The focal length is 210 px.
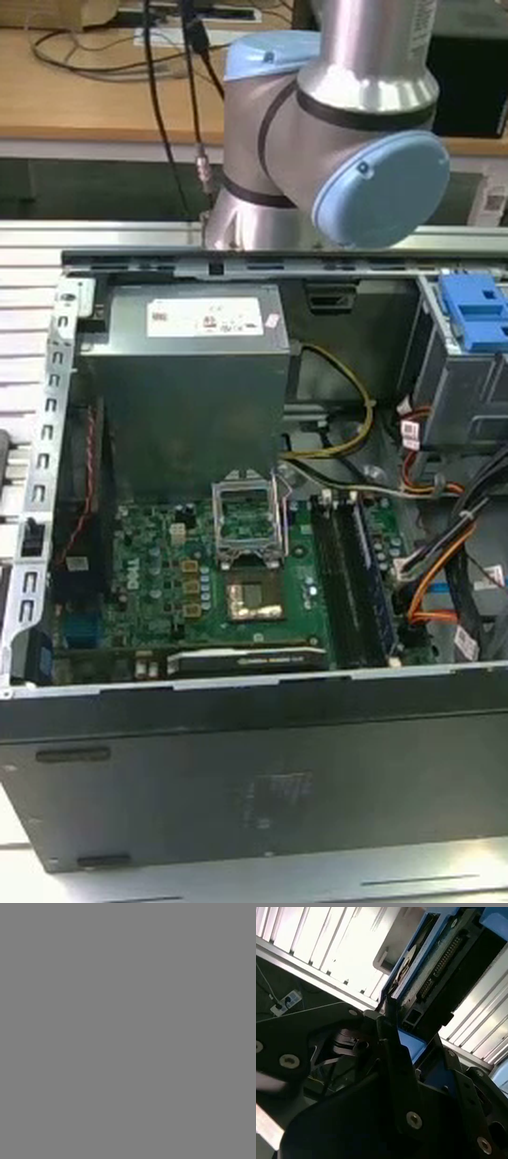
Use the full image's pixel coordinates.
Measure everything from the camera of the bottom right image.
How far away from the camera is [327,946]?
16.42 inches

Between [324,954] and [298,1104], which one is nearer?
[298,1104]

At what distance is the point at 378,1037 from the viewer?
101mm

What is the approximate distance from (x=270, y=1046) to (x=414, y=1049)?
0.254ft

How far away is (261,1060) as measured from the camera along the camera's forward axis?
0.064 meters

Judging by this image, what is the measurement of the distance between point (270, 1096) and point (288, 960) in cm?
44.1

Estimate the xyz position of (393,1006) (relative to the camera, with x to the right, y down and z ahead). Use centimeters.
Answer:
(0.8, -1.7, 13.4)

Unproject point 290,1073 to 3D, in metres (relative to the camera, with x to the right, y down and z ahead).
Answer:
(-0.028, 0.012, 0.065)

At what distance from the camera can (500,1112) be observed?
0.095 meters

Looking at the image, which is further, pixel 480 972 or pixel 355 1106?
pixel 480 972

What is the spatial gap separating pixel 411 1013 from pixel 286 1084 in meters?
0.079

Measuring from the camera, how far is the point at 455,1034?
506mm

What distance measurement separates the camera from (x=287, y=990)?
134.2cm

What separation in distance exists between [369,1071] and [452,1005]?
5.9 cm

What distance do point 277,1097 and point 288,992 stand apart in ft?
4.688

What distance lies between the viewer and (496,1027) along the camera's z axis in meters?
0.489

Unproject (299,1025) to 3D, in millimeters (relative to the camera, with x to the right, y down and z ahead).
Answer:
(-33, -3, 85)

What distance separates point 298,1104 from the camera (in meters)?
0.068

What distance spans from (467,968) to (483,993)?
0.390 meters

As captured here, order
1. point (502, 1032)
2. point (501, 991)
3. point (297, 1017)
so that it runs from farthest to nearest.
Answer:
point (502, 1032)
point (501, 991)
point (297, 1017)

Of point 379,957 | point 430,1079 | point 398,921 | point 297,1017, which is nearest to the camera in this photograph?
point 297,1017

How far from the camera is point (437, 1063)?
0.121 m
